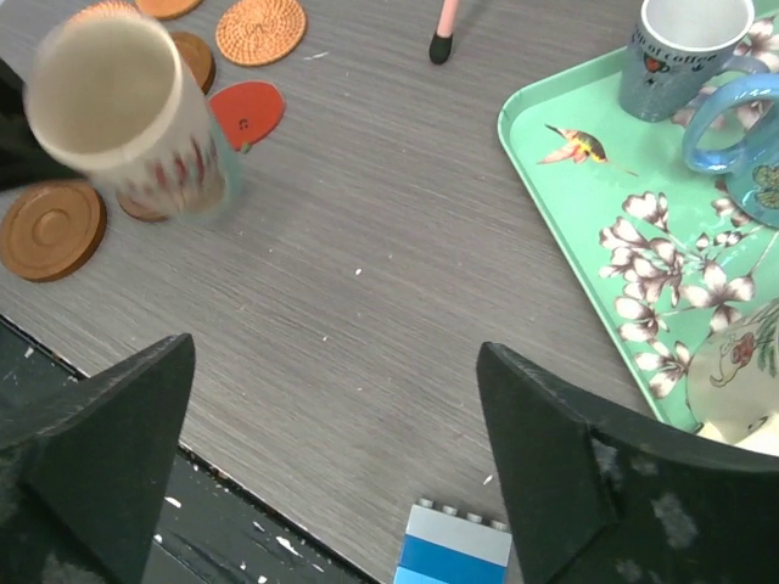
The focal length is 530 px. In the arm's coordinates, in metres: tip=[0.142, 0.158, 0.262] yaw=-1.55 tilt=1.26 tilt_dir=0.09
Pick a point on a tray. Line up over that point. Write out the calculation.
Tray: at (677, 262)
Spot straight below the gripper: (407, 442)
Error right in the picture: about 0.206 m
Error up in the picture: about 0.126 m
Picture right, in the arm's axes = (cos(yaw), sin(yaw)) = (cos(-1.55), sin(-1.55)) = (0.021, -1.000)
Picture up, in the arm's axes = (-sin(yaw), cos(yaw)) = (1.000, 0.021)
Move = error right * picture right + error up * picture up = 0.206 * (0.021, -1.000) + 0.126 * (1.000, 0.021) = (0.130, -0.203) m
Goal = tip + move = (0.142, 0.158) + (0.130, -0.203) = (0.272, -0.045) m
Distance to move = sqrt(0.130^2 + (-0.203)^2) = 0.241 m
Lined up to begin with (within 0.02 m)? 0.241 >= 0.02, so no
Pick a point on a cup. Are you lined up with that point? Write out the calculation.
Cup: at (688, 35)
Spot straight below the gripper: (407, 442)
Error right in the picture: about 0.218 m
Error up in the picture: about 0.271 m
Picture right, in the arm's axes = (cos(yaw), sin(yaw)) = (cos(-1.55), sin(-1.55)) = (0.021, -1.000)
Picture up, in the arm's axes = (-sin(yaw), cos(yaw)) = (1.000, 0.021)
Move = error right * picture right + error up * picture up = 0.218 * (0.021, -1.000) + 0.271 * (1.000, 0.021) = (0.276, -0.212) m
Goal = tip + move = (0.142, 0.158) + (0.276, -0.212) = (0.418, -0.054) m
Distance to move = sqrt(0.276^2 + (-0.212)^2) = 0.348 m
Lined up (within 0.02 m)? 0.348 >= 0.02, so no
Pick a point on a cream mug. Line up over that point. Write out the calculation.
Cream mug: at (121, 121)
Spot straight below the gripper: (407, 442)
Error right in the picture: about -0.171 m
Error up in the picture: about 0.197 m
Picture right, in the arm's axes = (cos(yaw), sin(yaw)) = (cos(-1.55), sin(-1.55)) = (0.021, -1.000)
Picture up, in the arm's axes = (-sin(yaw), cos(yaw)) = (1.000, 0.021)
Move = error right * picture right + error up * picture up = -0.171 * (0.021, -1.000) + 0.197 * (1.000, 0.021) = (0.193, 0.175) m
Goal = tip + move = (0.142, 0.158) + (0.193, 0.175) = (0.335, 0.333) m
Distance to move = sqrt(0.193^2 + 0.175^2) = 0.261 m
Lined up to begin with (within 0.02 m)? 0.261 >= 0.02, so no
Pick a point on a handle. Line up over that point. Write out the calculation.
Handle: at (777, 88)
Spot straight below the gripper: (407, 442)
Error right in the picture: about 0.236 m
Error up in the picture: about 0.190 m
Picture right, in the arm's axes = (cos(yaw), sin(yaw)) = (cos(-1.55), sin(-1.55)) = (0.021, -1.000)
Picture up, in the arm's axes = (-sin(yaw), cos(yaw)) = (1.000, 0.021)
Move = error right * picture right + error up * picture up = 0.236 * (0.021, -1.000) + 0.190 * (1.000, 0.021) = (0.195, -0.232) m
Goal = tip + move = (0.142, 0.158) + (0.195, -0.232) = (0.337, -0.074) m
Distance to move = sqrt(0.195^2 + (-0.232)^2) = 0.303 m
Lined up to begin with (within 0.02 m)? 0.303 >= 0.02, so no
